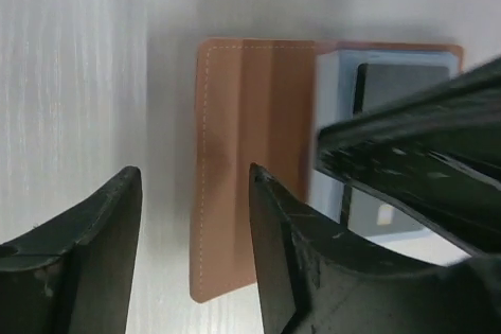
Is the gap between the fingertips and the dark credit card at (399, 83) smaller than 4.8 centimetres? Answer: no
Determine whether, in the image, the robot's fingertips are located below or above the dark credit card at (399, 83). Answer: below
